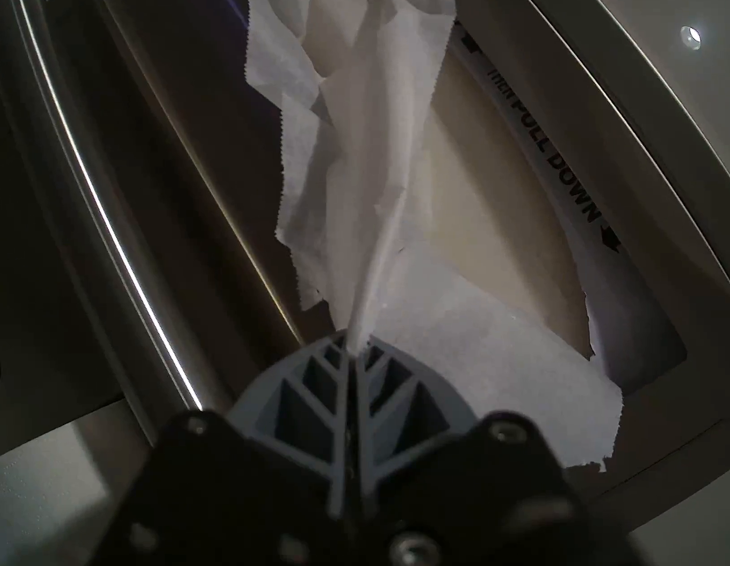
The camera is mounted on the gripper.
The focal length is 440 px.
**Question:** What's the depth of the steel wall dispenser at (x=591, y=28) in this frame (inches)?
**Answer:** Around 7.0 in.

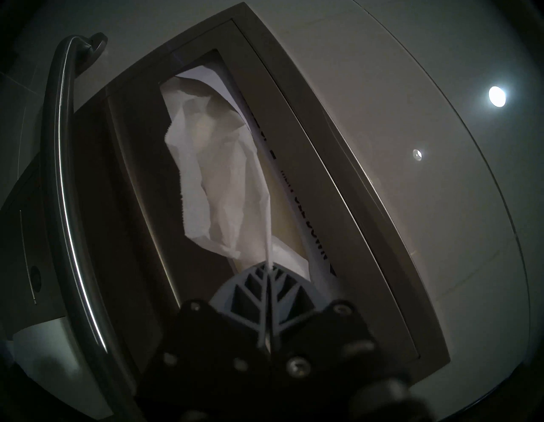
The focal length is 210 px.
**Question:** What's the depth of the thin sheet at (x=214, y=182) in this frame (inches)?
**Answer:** Around 6.7 in.

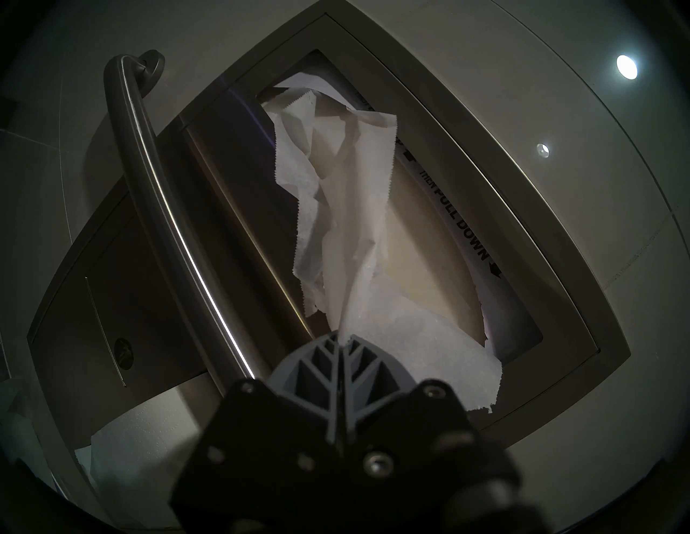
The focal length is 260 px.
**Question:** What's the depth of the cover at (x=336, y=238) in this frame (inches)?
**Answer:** Around 6.6 in.

